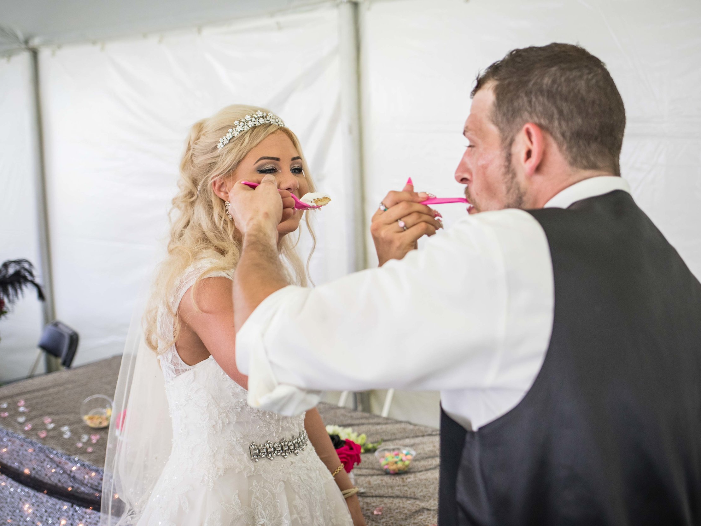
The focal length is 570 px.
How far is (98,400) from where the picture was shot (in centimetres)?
353

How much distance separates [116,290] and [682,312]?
4.86 meters

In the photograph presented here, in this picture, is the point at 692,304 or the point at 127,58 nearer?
the point at 692,304

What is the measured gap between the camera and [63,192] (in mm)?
5289

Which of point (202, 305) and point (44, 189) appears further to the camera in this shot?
point (44, 189)

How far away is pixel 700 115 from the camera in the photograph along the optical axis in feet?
8.61

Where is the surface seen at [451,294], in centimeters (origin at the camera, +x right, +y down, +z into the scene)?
(15, 5, 86)

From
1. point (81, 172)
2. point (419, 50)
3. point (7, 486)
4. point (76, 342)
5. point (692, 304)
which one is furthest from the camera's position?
point (81, 172)

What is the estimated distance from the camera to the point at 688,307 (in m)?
1.00

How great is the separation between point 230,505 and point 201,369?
38cm

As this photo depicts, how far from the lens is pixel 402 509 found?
7.33ft

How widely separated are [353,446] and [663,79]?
225cm

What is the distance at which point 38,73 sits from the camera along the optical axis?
5.28 metres

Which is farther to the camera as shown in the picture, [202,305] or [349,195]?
[349,195]

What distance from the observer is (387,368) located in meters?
0.87

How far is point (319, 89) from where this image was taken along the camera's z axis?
3787 mm

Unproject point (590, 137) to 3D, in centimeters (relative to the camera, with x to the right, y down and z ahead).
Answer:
(46, -24, 106)

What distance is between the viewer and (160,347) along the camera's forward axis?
1671 mm

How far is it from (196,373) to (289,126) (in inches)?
103

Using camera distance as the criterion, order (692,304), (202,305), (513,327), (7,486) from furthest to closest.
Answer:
(7,486)
(202,305)
(692,304)
(513,327)

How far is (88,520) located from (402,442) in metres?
1.45

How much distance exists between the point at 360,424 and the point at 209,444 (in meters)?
1.69

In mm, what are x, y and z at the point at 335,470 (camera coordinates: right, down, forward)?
(-51, 706, 1931)
